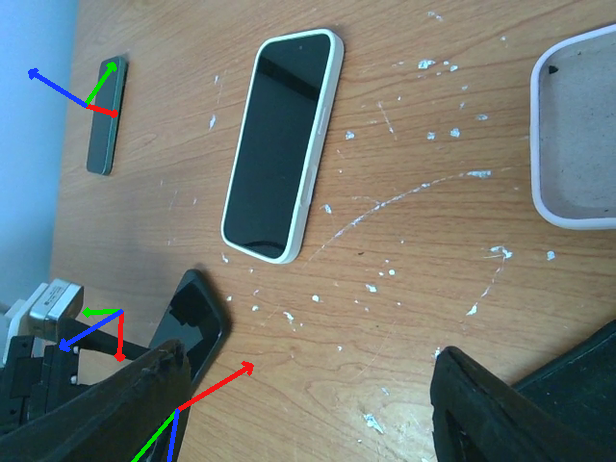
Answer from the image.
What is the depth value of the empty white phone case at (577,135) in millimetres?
148

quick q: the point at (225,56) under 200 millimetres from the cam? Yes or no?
No

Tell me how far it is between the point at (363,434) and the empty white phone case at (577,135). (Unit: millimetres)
177

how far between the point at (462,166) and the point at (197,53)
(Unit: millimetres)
284

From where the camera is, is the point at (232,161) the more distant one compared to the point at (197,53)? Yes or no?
No

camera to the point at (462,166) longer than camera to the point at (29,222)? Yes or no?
No

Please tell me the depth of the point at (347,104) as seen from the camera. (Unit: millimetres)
230

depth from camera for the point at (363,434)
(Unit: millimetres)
204

